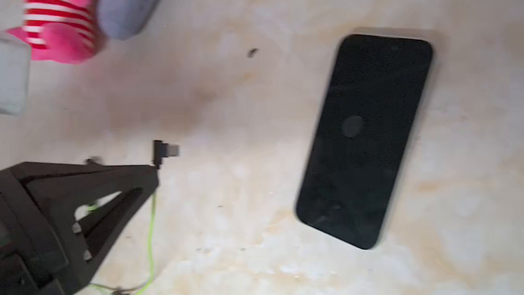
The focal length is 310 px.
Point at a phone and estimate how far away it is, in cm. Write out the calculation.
Position in the image: (380, 71)
Edge pixels: (318, 121), (405, 148)
Apparent size = √((405 − 318)² + (148 − 121)²) = 91 px
Real size ≈ 6.8 cm
Depth = focal length × real size ÷ apparent size = 310 × 6.8 ÷ 91 = 23.2 cm
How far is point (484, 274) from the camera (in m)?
0.204
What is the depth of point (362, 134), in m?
0.240
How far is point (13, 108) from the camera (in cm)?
13.4
